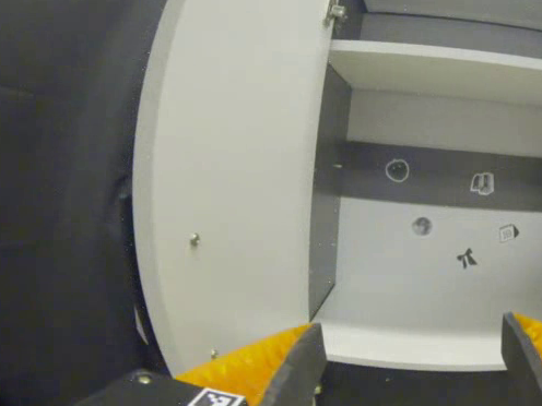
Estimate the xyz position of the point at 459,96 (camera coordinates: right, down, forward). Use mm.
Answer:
(335, -219, 537)

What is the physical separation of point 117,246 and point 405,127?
2.923ft

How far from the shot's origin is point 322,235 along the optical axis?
21.91 inches

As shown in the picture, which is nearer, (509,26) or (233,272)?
(233,272)

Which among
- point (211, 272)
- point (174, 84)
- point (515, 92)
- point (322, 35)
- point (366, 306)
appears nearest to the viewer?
point (174, 84)

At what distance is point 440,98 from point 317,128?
316 mm

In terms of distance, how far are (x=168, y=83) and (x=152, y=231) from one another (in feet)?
0.284

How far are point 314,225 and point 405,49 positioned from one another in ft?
0.968

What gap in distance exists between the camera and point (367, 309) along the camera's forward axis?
605 millimetres

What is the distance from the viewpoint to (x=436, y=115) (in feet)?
1.904

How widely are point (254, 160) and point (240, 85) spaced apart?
0.072 meters

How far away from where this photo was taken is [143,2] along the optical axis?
93.6 cm

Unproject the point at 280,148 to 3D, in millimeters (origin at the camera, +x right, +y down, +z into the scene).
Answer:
(8, -58, 331)

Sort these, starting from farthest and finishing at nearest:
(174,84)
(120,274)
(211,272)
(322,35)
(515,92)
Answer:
(120,274) → (515,92) → (322,35) → (211,272) → (174,84)

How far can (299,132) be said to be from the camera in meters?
0.369

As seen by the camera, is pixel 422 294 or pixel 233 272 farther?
pixel 422 294

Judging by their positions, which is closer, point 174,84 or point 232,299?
point 174,84

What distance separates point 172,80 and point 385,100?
1.768 ft

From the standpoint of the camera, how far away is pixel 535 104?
478 millimetres

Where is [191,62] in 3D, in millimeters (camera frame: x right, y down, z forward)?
(-50, -85, 182)

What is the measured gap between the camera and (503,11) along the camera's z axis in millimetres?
417

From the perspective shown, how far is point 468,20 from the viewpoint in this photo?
50.3cm

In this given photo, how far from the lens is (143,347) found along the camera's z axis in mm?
1063
